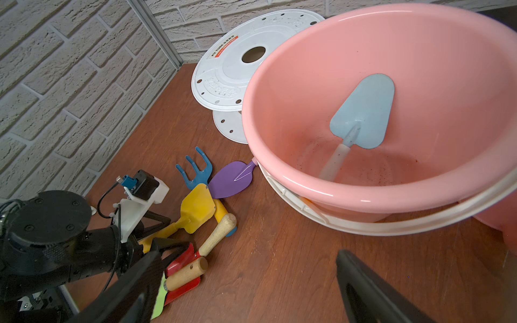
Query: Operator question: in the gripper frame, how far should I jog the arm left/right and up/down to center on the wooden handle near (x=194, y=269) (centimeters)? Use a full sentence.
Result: The alignment correction needed for the wooden handle near (x=194, y=269) in the end effector's frame is 8.8 cm to the left and 18.6 cm down.
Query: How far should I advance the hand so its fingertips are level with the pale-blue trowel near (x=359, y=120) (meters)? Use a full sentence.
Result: The remaining forward travel before the fingers are even with the pale-blue trowel near (x=359, y=120) is 0.189 m.
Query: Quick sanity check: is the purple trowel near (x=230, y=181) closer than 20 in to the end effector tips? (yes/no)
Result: Yes
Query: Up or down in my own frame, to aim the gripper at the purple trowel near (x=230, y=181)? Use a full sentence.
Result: In the end effector's frame, pointing straight at the purple trowel near (x=230, y=181) requires the gripper to move down.
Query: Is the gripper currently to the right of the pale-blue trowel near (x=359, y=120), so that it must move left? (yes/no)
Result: No
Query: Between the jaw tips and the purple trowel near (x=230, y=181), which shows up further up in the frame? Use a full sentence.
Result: In the frame, the purple trowel near (x=230, y=181) appears further up.
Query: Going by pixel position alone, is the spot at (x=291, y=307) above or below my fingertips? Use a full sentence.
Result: The spot at (x=291, y=307) appears below the fingertips in the picture.
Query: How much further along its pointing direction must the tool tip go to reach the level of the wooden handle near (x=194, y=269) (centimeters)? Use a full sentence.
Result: Projected onto the approach axis, the distance from the fingertips to the wooden handle near (x=194, y=269) comes to 11.9 cm.
